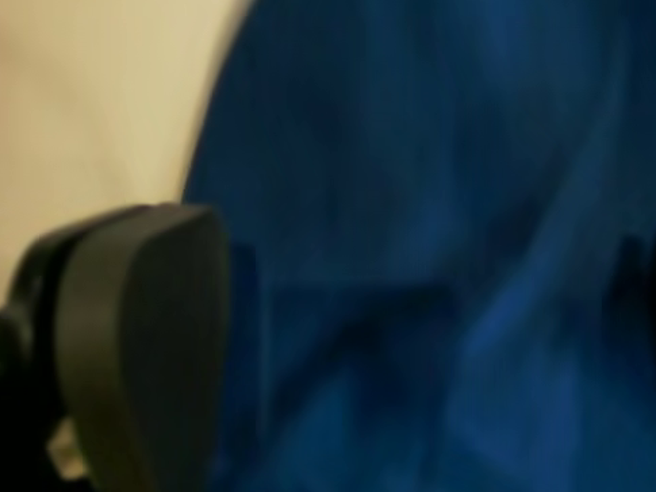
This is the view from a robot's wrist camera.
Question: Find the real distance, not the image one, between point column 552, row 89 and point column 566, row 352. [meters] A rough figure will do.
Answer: About 0.05 meters.

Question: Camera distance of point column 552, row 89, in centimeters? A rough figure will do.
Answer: About 14 centimeters.

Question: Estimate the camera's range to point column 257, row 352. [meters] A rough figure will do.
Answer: About 0.15 meters.

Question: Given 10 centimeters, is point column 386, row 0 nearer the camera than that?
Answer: Nope.

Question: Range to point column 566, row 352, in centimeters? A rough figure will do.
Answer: About 14 centimeters.

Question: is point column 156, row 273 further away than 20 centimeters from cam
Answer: Nope.

